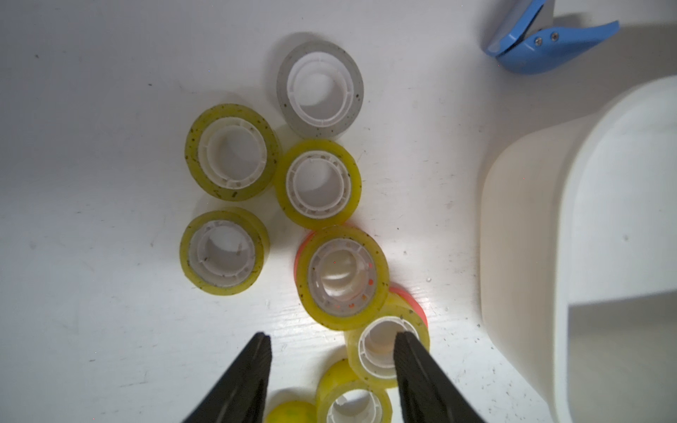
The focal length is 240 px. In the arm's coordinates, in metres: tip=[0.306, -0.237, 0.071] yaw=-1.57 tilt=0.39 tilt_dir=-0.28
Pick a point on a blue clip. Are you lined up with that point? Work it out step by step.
Blue clip: pixel (530, 46)
Spot straight below the gripper: (329, 304)
Gap right in the image ≈ 0.112 m
Gap up in the image ≈ 0.128 m
Image right, in the arm's axes = (cos(yaw), sin(yaw)) = (cos(-1.57), sin(-1.57)) = (0.001, -1.000)
Image up, in the arm's axes = (-sin(yaw), cos(yaw)) = (1.000, 0.001)
Move = gap right × image right + gap up × image up = 0.112 × (0.001, -1.000) + 0.128 × (1.000, 0.001) = (0.128, -0.112) m
Target = tip + move = (0.306, -0.237) + (0.128, -0.112) = (0.434, -0.349) m
Distance to move = √(0.128² + (-0.112)²) = 0.170 m
Lined up (within 0.02 m)? 0.170 ≥ 0.02, so no
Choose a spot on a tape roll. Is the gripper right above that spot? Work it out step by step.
Tape roll: pixel (233, 150)
Spot straight below the gripper: (329, 304)
Gap right in the image ≈ -0.054 m
Gap up in the image ≈ 0.077 m
Image right, in the arm's axes = (cos(yaw), sin(yaw)) = (cos(-1.57), sin(-1.57)) = (0.001, -1.000)
Image up, in the arm's axes = (-sin(yaw), cos(yaw)) = (1.000, 0.001)
Move = gap right × image right + gap up × image up = -0.054 × (0.001, -1.000) + 0.077 × (1.000, 0.001) = (0.077, 0.054) m
Target = tip + move = (0.306, -0.237) + (0.077, 0.054) = (0.383, -0.183) m
Distance to move = √(0.077² + 0.054²) = 0.094 m
Lined up (within 0.02 m)? 0.094 ≥ 0.02, so no
